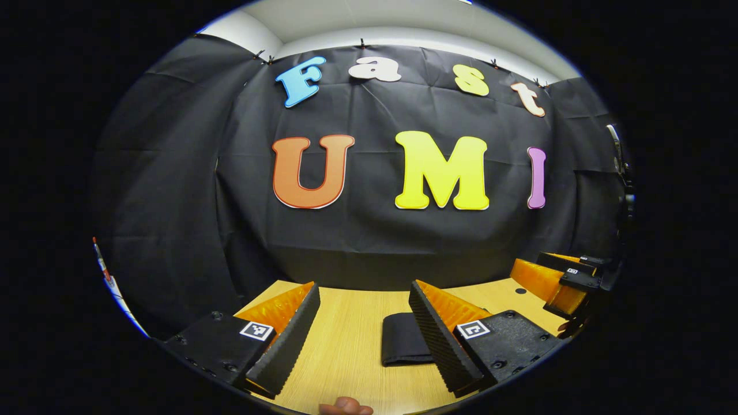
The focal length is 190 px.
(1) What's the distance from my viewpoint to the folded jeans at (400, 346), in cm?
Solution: It's roughly 31.8 centimeters from the lens.
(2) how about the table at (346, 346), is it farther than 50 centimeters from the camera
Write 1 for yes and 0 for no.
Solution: 0
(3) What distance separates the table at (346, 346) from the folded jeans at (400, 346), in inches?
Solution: Best guess: 5.1 inches.
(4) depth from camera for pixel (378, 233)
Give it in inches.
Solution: 23.6 inches, roughly.
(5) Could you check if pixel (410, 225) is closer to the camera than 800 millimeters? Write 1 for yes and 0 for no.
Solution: 1
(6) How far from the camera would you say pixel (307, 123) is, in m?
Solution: 0.582 meters from the camera.
